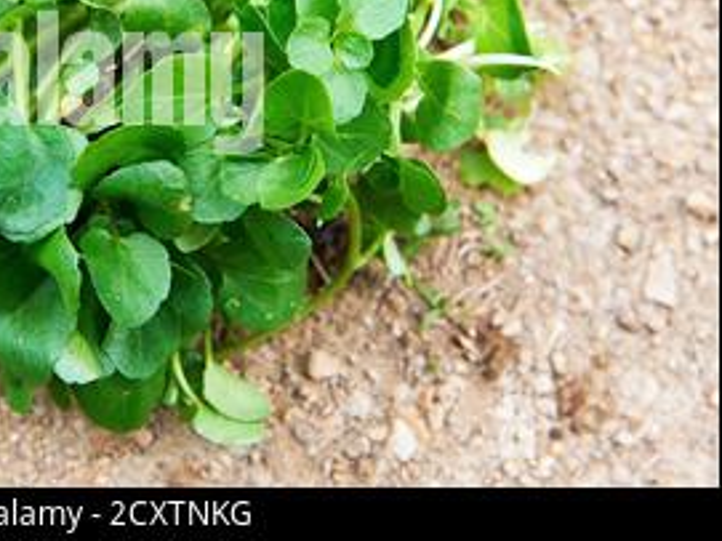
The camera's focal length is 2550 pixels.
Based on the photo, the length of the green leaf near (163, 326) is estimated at 3 centimeters.
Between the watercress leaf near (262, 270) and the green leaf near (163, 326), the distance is 3 centimeters.
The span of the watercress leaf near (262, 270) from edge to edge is 3 centimeters.
